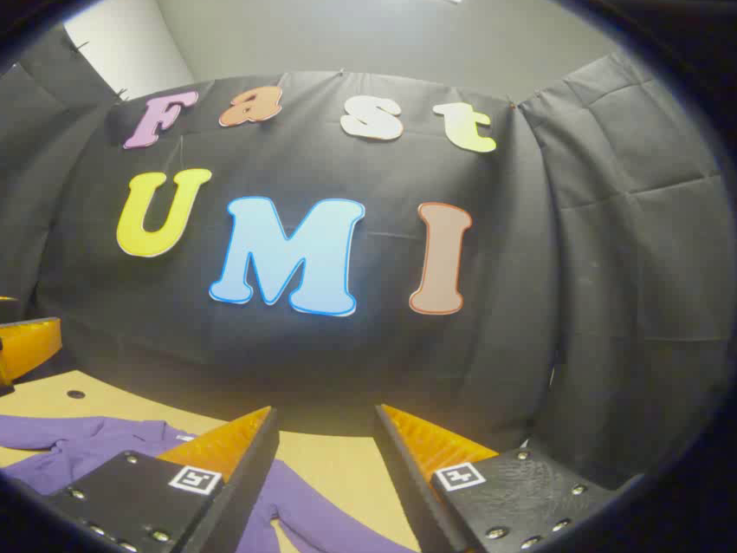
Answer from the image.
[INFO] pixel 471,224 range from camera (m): 0.67
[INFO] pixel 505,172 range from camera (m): 0.73
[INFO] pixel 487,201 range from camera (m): 0.70
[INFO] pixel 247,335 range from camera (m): 0.55
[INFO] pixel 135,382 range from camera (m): 0.48
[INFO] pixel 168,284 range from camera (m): 0.55
